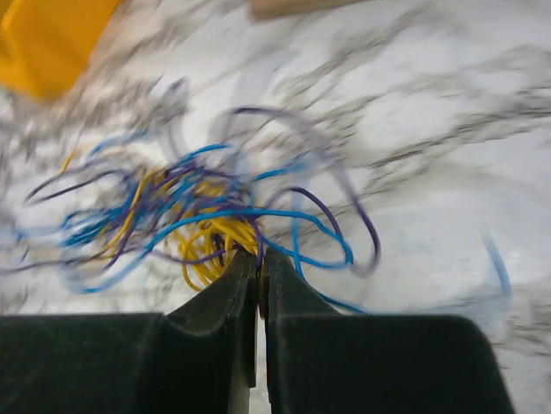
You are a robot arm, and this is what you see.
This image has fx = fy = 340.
From the viewpoint, the spot at pixel x=188, y=286 is farther than the spot at pixel x=487, y=227 by approximately 0.051 m.
The distance from the camera to the spot at pixel x=502, y=126 is 0.209 m.
The camera sees the spot at pixel x=298, y=226 at a depth of 0.234 m.
The 3D distance between the spot at pixel x=188, y=286 and the spot at pixel x=487, y=227 comes to 0.198 m.
Along the camera's viewing axis, the spot at pixel x=190, y=54 is 0.316 m out.
Of the spot at pixel x=475, y=319 and the spot at pixel x=105, y=90, the camera is closer to the spot at pixel x=475, y=319.
A straight line from the spot at pixel x=105, y=90 to the spot at pixel x=502, y=126 would be 0.342 m long.
In the real scene, the spot at pixel x=475, y=319 and the spot at pixel x=190, y=54 are separated by 0.305 m, point to point.
